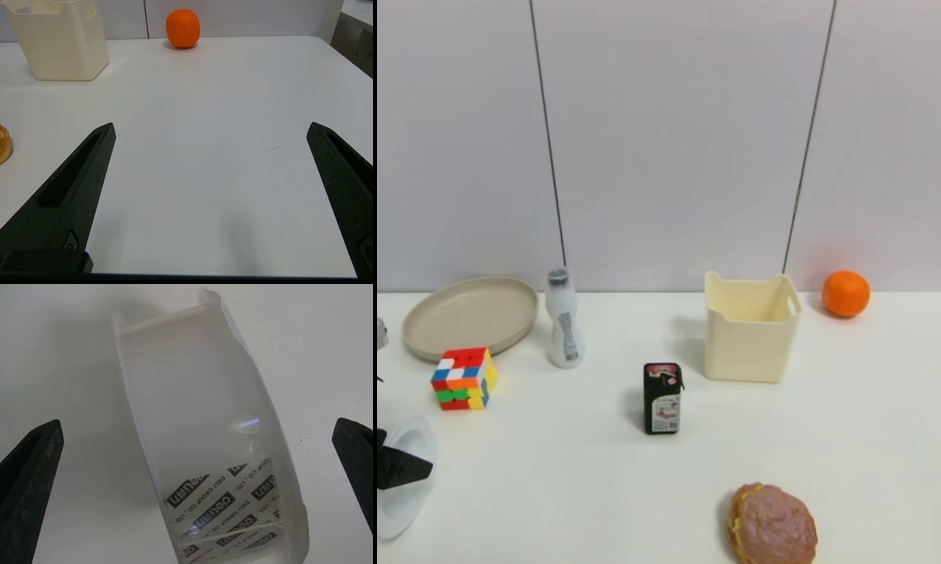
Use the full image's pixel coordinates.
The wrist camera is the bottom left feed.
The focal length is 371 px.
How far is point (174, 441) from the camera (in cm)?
10.0
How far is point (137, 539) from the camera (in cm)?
20.9
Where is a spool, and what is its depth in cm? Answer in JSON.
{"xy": [210, 444], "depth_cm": 9.9}
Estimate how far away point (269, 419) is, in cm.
10.0
